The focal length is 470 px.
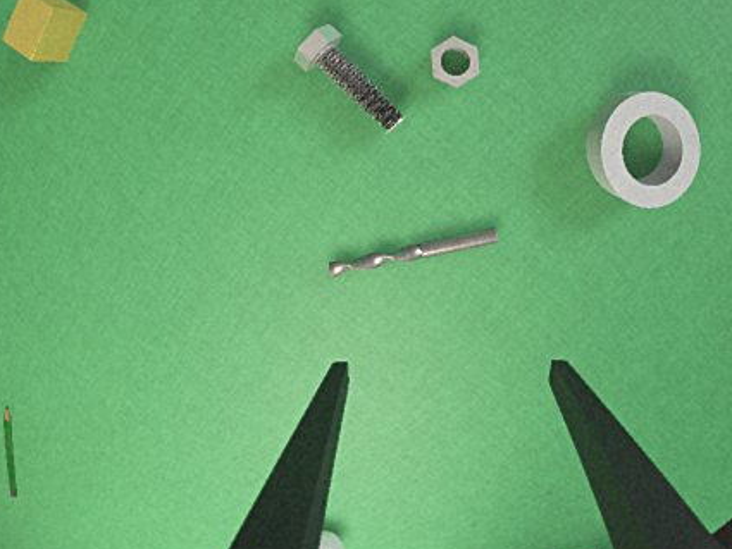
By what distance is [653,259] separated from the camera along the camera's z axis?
0.674ft

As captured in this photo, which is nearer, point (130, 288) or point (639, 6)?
point (639, 6)

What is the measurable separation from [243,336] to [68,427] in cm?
18.6

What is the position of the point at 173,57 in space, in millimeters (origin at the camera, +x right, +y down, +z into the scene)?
(-94, -103, 195)

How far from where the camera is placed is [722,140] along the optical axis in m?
0.179

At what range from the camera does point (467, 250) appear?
0.214 m

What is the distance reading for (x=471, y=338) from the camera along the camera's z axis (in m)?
0.230

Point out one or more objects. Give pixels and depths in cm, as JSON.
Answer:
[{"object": "block", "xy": [43, 26], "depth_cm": 16.5}, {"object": "bolt", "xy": [345, 74], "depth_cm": 18.0}, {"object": "pencil", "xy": [9, 451], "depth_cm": 30.7}, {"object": "nut", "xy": [465, 52], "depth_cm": 17.5}]

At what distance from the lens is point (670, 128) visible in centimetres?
17.0

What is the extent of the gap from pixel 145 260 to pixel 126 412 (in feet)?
0.374

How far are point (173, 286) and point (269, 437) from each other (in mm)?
106

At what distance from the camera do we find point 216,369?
25.2cm

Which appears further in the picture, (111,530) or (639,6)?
(111,530)

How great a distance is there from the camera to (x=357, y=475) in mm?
271

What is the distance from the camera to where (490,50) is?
0.181m

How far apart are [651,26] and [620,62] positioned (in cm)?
2.6

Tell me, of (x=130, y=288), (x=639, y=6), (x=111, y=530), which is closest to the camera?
(x=639, y=6)

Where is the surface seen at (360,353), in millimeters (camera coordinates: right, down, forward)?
(-3, 41, 239)
